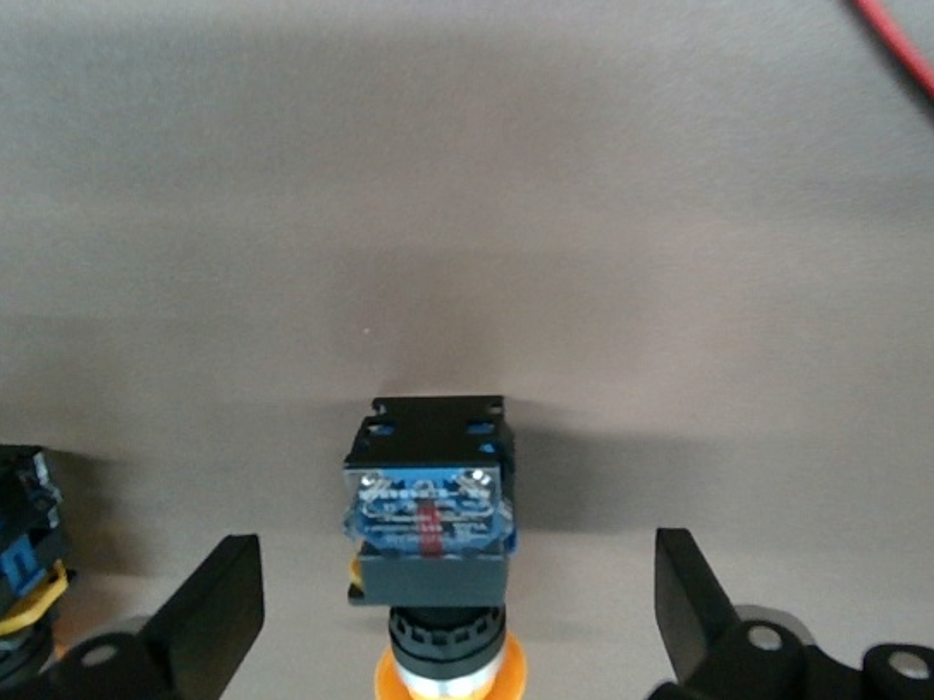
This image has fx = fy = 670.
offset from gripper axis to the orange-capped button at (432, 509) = 0.5 centimeters to the left and 1.9 centimeters up
